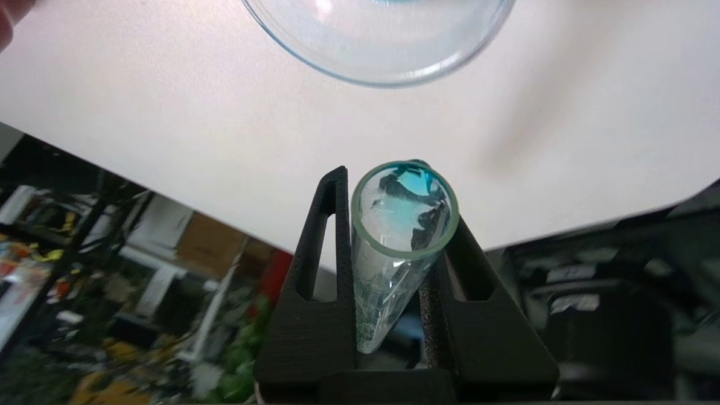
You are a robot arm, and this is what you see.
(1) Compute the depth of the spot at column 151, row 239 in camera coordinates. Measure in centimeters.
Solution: 264.4 cm
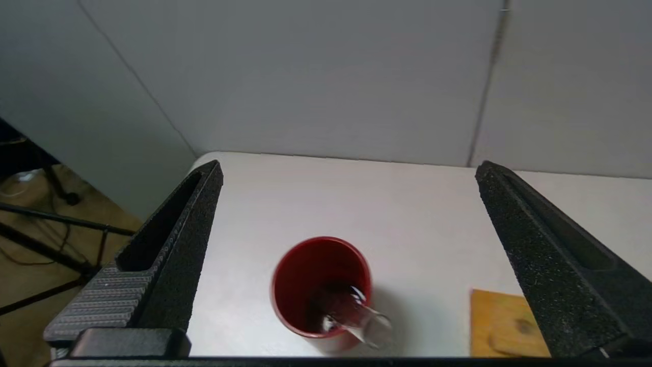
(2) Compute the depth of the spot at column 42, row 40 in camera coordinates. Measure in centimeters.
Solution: 40.7 cm
